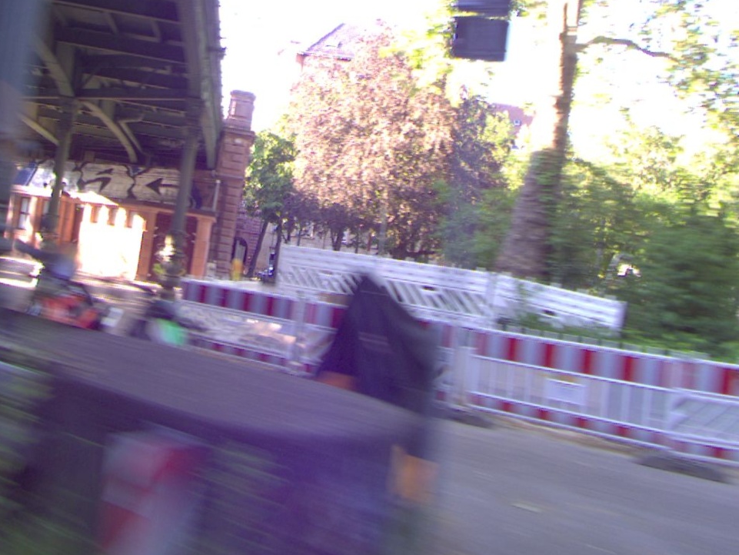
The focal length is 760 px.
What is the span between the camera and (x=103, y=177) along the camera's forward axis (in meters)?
32.0

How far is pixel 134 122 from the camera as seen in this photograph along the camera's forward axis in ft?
79.7

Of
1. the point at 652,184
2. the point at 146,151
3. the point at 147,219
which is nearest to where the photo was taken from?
the point at 147,219

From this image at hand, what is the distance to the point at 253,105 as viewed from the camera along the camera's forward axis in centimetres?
2979

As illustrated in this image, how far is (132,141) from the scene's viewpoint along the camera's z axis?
1098 inches

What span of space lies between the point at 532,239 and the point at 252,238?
208ft

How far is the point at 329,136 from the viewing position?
123 ft

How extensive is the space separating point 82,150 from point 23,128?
113 feet

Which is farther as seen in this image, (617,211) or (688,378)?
(617,211)

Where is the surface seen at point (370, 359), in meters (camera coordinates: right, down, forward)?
(0.00, 0.42, 4.07)

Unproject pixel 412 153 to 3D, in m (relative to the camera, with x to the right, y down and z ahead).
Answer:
(2.01, -5.69, 36.40)

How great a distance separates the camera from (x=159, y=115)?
2641cm

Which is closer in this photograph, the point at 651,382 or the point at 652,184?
the point at 651,382

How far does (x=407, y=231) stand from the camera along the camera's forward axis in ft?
113

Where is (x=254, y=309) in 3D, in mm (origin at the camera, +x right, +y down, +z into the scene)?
(-1579, 414, 10317)

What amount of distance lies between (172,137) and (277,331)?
53.8 feet

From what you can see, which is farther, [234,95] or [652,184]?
[652,184]

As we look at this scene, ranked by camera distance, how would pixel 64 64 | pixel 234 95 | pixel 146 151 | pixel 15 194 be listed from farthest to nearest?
pixel 146 151 → pixel 234 95 → pixel 64 64 → pixel 15 194

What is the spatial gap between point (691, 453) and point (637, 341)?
4.32m

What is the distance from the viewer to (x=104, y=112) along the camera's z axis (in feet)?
76.5

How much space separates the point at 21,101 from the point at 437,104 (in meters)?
32.0

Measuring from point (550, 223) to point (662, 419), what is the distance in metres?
4.79

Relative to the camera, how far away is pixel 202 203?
2948 cm
